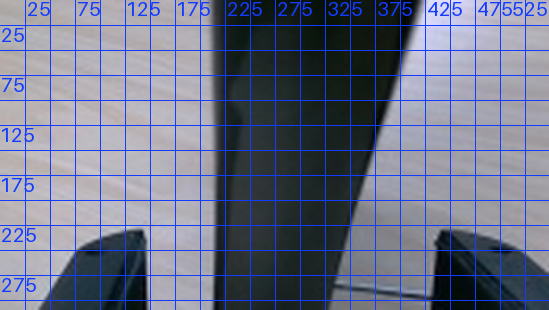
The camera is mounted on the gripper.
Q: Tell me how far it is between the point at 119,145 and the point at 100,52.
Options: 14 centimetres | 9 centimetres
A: 9 centimetres
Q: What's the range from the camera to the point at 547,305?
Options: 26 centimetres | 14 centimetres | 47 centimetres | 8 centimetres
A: 8 centimetres
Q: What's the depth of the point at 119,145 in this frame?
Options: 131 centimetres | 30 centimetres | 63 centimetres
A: 30 centimetres
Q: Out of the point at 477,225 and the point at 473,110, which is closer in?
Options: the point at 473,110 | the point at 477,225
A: the point at 477,225
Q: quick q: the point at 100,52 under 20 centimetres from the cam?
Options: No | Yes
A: No
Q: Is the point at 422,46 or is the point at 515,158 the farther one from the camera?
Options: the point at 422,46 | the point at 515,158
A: the point at 422,46
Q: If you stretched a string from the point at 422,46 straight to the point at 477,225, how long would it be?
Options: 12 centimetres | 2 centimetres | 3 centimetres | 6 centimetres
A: 12 centimetres
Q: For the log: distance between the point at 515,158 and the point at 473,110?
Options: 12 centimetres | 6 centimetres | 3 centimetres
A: 3 centimetres
